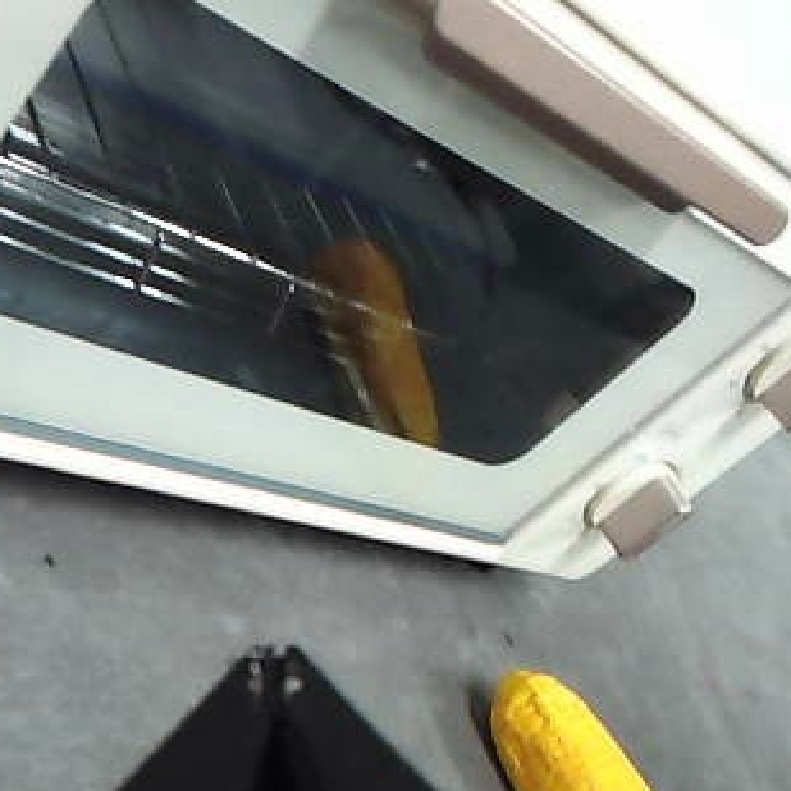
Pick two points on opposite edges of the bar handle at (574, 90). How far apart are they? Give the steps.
Physical span: about 1.7 cm
Edges: (544, 132), (593, 66)
Span in the image = sqrt((593 - 544)^2 + (132 - 66)^2) = 82 px
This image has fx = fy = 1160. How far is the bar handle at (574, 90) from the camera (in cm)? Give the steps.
Depth = focal length * physical span / span in the image = 1160 * 1.7 / 82 = 24.0 cm
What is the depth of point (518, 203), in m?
0.30
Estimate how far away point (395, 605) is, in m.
0.43
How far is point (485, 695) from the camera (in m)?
0.43
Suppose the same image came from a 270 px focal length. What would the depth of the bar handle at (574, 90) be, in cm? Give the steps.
Depth = focal length * physical span / span in the image = 270 * 1.7 / 82 = 5.6 cm
